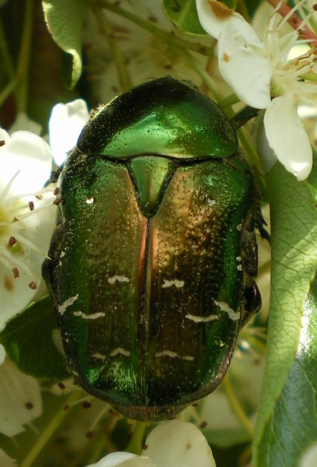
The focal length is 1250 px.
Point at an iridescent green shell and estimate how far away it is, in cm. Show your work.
Position in the image: (153, 250)
Edges: (144, 418), (167, 77)
Apparent size = √((167 − 144)² + (418 − 77)²) = 342 px
True size ≈ 1.7 cm
Distance from the camera = focal length × true size / apparent size = 1250 × 1.7 / 342 = 6.2 cm
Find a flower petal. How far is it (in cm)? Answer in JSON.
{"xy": [244, 64], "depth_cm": 6.4}
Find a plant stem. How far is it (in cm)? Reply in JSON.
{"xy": [237, 406], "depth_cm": 7.5}
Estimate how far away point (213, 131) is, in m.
0.065
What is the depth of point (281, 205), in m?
0.064
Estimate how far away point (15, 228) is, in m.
0.068
